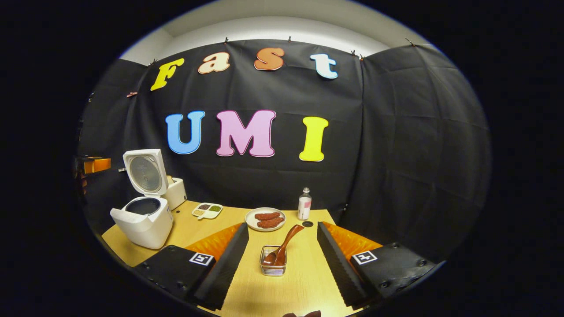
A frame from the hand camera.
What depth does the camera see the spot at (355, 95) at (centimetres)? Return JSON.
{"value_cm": 82.5}
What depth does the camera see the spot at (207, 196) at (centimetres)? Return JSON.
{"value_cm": 84.5}
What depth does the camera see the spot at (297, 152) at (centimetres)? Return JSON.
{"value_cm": 84.0}
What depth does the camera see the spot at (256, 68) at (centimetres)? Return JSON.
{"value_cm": 72.5}
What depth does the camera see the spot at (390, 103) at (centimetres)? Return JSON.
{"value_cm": 62.2}
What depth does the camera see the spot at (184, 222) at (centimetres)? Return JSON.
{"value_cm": 52.3}
